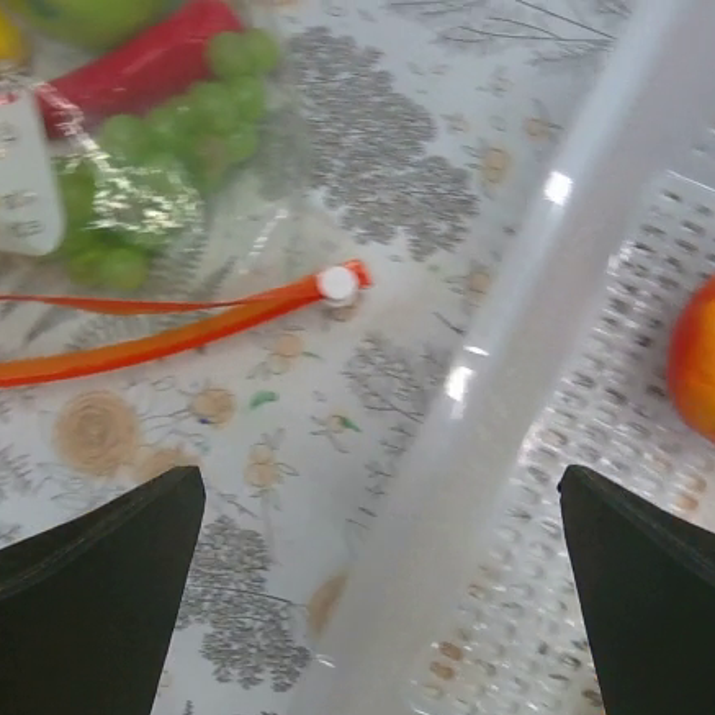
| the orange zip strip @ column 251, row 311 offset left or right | left: 6.1 centimetres |
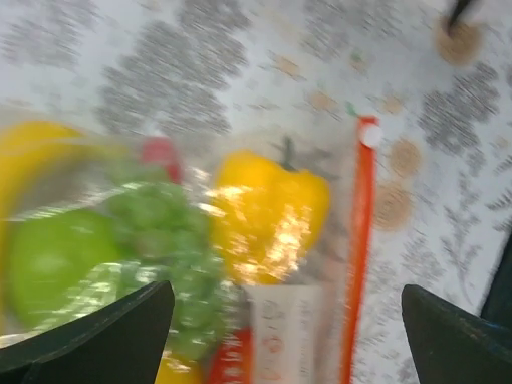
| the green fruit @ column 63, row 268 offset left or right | left: 11.7 centimetres |
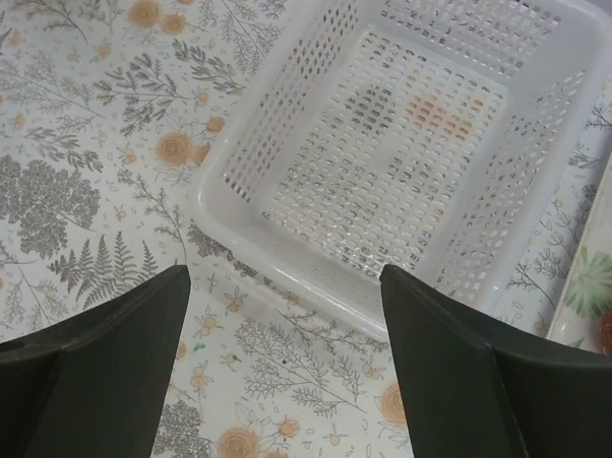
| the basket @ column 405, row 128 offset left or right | right: 13.3 centimetres |
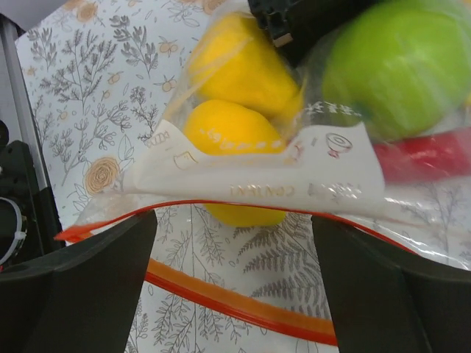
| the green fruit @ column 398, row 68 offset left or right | right: 7.8 centimetres |
